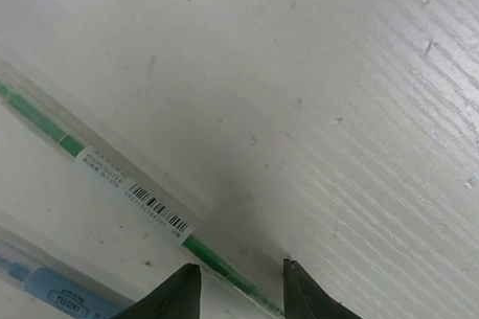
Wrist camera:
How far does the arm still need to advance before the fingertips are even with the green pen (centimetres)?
5.3
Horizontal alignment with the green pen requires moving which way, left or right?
left
